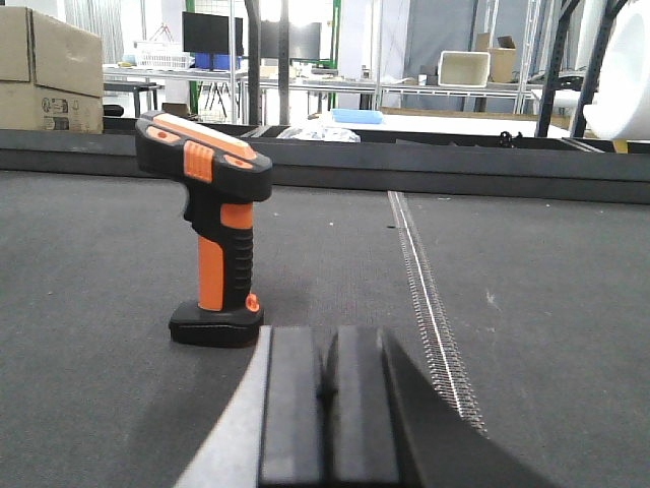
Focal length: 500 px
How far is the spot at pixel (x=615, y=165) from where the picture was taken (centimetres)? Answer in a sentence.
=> The distance between the lens and the spot at pixel (x=615, y=165) is 88.1 cm.
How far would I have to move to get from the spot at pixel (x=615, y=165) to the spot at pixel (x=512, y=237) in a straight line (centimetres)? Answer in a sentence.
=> The Euclidean distance from the spot at pixel (x=615, y=165) to the spot at pixel (x=512, y=237) measures 32.0 cm.
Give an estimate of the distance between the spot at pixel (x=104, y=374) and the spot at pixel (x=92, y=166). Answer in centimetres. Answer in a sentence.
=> The actual distance between the spot at pixel (x=104, y=374) and the spot at pixel (x=92, y=166) is close to 66.5 cm.
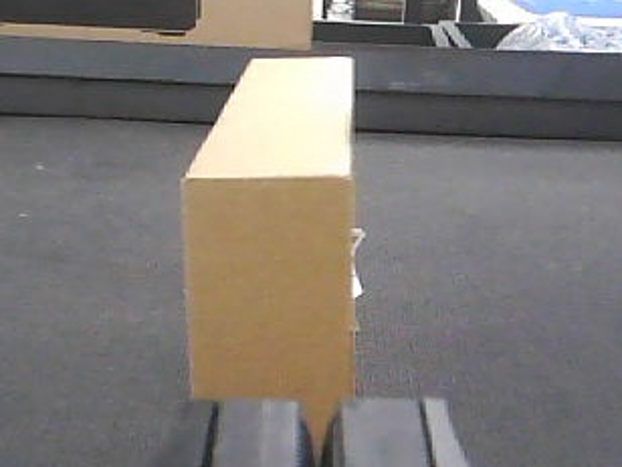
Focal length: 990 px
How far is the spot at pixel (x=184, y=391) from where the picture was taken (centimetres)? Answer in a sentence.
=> The distance between the lens and the spot at pixel (x=184, y=391) is 48.6 cm.
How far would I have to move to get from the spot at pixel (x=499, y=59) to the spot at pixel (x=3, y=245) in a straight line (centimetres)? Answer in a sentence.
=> The Euclidean distance from the spot at pixel (x=499, y=59) to the spot at pixel (x=3, y=245) measures 52.4 cm.
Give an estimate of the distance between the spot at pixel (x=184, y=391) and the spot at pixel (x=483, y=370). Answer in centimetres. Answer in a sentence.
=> The actual distance between the spot at pixel (x=184, y=391) and the spot at pixel (x=483, y=370) is close to 15.2 cm.
